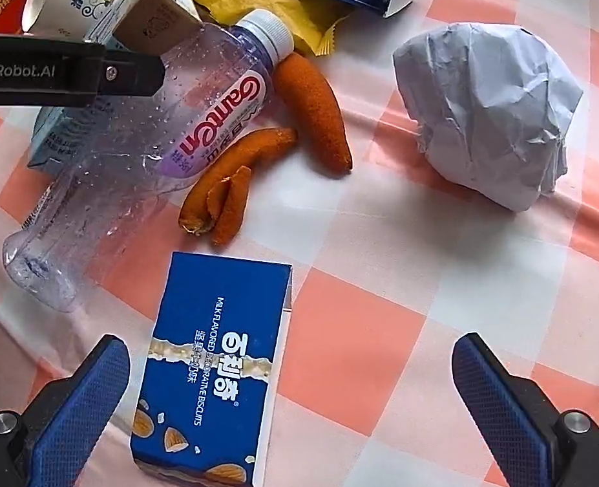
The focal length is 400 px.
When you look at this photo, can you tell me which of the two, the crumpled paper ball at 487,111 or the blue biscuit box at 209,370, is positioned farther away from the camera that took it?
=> blue biscuit box
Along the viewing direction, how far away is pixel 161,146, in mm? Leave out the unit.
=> 166
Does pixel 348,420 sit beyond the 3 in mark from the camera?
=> Yes
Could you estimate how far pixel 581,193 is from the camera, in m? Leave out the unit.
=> 0.163
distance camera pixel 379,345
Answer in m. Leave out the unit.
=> 0.163
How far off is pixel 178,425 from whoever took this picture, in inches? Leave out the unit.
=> 5.7
